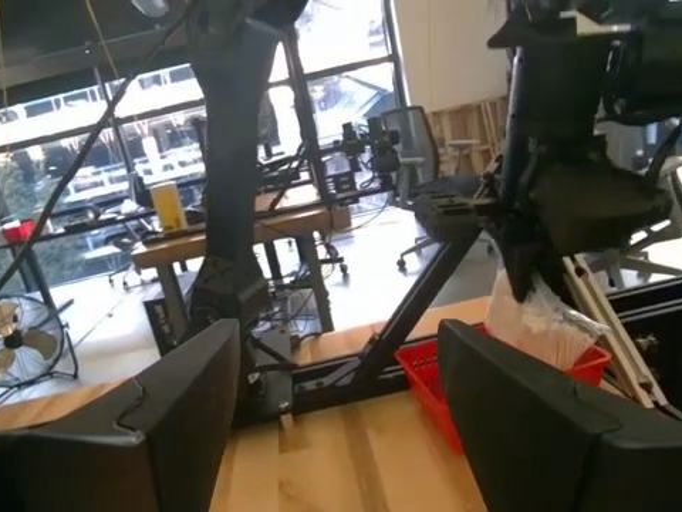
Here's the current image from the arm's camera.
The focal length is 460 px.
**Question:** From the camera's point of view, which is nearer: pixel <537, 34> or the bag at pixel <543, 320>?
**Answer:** pixel <537, 34>

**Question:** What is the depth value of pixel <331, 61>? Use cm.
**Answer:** 383.6 cm

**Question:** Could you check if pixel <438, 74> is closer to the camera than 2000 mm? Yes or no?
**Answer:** no

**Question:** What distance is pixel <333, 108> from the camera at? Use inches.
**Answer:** 153.1 in

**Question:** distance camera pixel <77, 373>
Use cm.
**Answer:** 263.0 cm

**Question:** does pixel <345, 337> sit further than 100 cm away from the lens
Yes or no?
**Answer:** no

